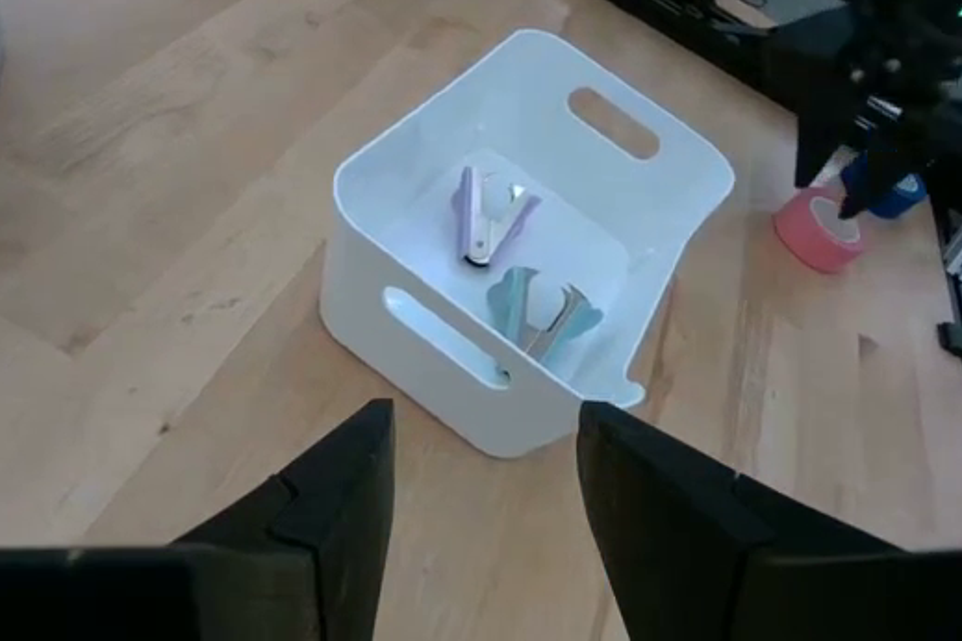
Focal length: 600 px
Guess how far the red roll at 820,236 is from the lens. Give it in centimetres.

~42.1cm.

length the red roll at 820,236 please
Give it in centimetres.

~6.1cm.

